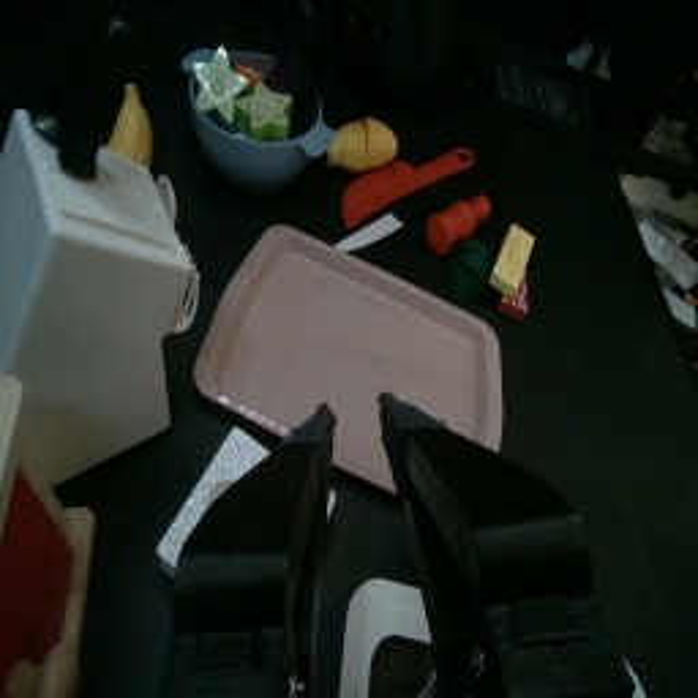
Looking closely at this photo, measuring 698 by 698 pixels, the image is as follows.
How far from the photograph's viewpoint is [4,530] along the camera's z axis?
159 millimetres

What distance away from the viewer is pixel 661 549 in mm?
324

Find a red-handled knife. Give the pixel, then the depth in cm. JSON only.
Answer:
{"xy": [413, 186], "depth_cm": 46.6}

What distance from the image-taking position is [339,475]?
0.975ft

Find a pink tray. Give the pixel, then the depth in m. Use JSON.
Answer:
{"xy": [355, 342], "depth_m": 0.355}

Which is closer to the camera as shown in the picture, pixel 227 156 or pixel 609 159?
pixel 227 156

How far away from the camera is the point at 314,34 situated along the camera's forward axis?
361 mm

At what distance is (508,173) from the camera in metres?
0.531

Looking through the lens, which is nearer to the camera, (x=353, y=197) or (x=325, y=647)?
(x=325, y=647)

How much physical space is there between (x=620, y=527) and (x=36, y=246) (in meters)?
0.393

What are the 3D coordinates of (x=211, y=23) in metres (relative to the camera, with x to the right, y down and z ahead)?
(-0.183, -0.325, 0.558)

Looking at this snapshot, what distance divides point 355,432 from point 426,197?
0.243 m

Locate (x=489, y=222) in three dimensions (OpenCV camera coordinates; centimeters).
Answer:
(15.5, -10.9, 47.5)

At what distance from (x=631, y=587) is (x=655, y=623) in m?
0.020

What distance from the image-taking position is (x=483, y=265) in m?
0.405

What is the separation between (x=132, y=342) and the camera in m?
0.224

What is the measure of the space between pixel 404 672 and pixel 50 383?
0.216 metres

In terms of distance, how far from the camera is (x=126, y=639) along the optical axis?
22.6 centimetres

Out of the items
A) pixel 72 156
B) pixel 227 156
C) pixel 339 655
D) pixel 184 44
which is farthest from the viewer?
pixel 184 44
